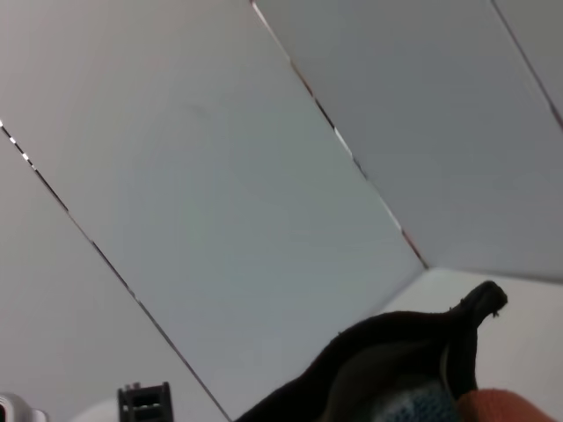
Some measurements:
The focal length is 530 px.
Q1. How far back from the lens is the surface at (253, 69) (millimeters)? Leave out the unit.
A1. 834

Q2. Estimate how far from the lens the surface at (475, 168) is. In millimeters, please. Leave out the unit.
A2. 660

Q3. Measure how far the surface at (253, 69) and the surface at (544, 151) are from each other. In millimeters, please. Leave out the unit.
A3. 452

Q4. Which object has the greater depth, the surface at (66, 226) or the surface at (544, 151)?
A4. surface at (66, 226)

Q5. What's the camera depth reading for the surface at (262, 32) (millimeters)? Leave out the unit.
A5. 839

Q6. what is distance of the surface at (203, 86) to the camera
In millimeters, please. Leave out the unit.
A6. 811

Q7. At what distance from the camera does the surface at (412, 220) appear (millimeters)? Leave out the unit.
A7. 860

